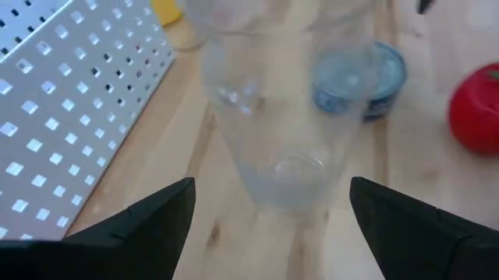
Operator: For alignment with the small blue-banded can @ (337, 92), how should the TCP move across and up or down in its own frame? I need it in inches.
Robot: Depth aside, aligning with the small blue-banded can @ (337, 92) needs a move of 2.6 inches right and 0.8 inches up.
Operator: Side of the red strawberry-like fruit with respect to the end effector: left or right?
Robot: From the hand's current position, the red strawberry-like fruit is to the right.
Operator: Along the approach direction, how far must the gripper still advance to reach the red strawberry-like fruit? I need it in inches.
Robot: In the gripper's forward direction, the gap from the tips to the red strawberry-like fruit measures 3.2 inches.
